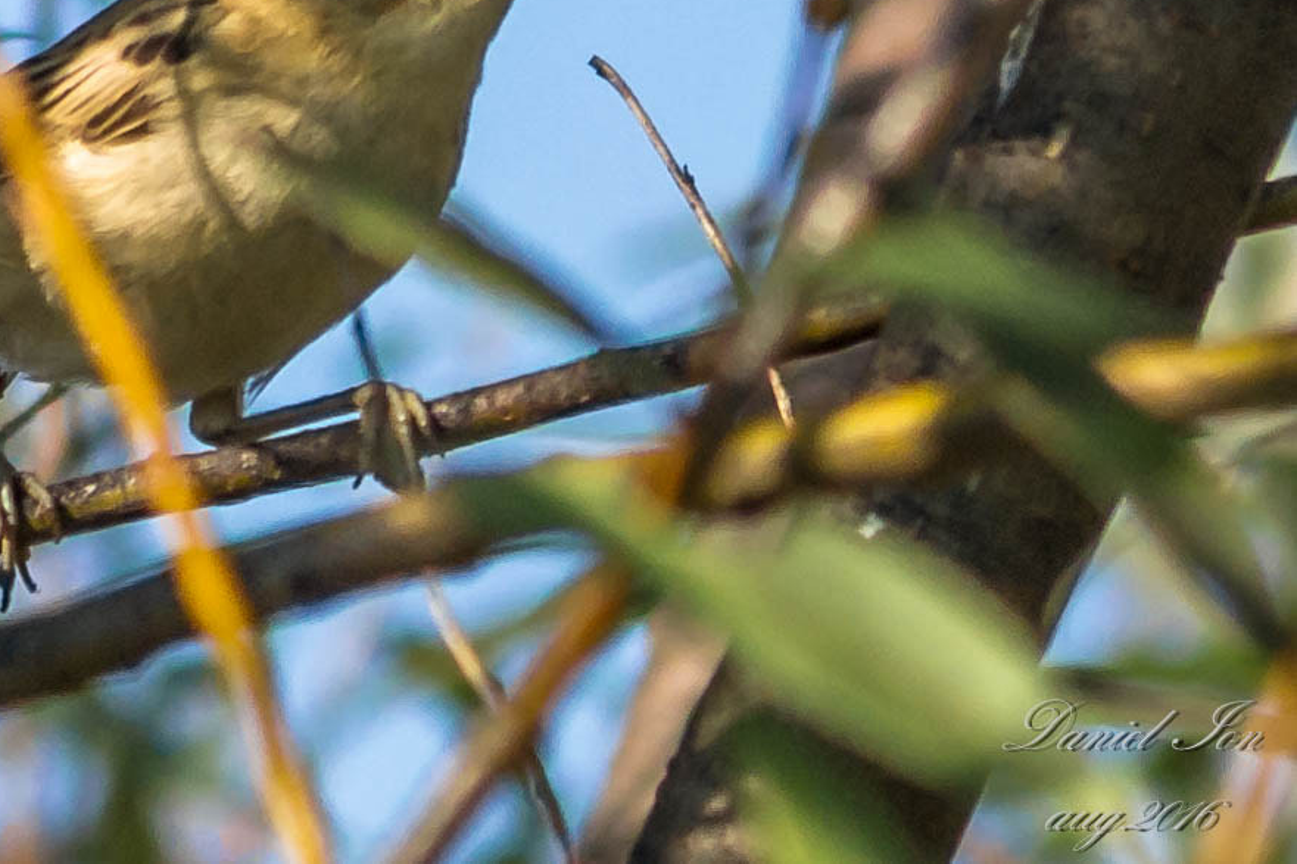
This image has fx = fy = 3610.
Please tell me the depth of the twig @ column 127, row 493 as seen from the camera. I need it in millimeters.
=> The twig @ column 127, row 493 sits about 476 millimeters away.
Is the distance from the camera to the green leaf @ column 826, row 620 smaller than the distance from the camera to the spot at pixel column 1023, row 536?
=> Yes
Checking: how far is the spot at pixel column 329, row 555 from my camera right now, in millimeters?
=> 319 millimeters from the camera.
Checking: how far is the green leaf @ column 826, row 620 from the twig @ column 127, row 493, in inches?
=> Estimated: 7.1 inches.
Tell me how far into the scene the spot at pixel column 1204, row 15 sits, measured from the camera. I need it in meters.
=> Estimated at 0.431 meters.
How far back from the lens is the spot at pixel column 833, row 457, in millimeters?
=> The spot at pixel column 833, row 457 sits about 313 millimeters away.
